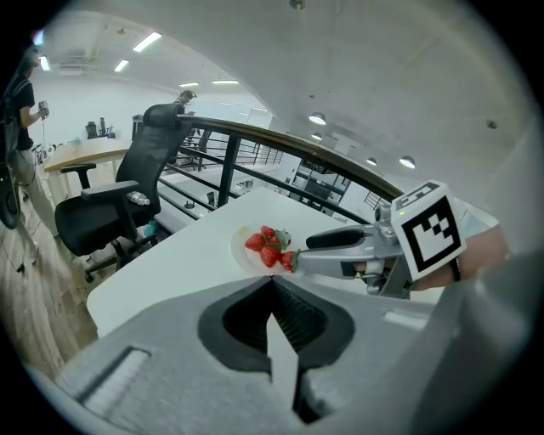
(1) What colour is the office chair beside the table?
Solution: Black
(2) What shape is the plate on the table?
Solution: Round
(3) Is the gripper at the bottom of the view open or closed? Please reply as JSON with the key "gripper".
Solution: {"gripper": "open"}
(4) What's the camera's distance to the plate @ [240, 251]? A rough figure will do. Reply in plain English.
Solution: The camera depth at the plate @ [240, 251] is 21 cm.
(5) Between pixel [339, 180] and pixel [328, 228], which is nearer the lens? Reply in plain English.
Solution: In this photo, of pixel [328, 228] and pixel [339, 180], the one closer to the camera is pixel [328, 228].
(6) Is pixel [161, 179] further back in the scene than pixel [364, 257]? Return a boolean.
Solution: True
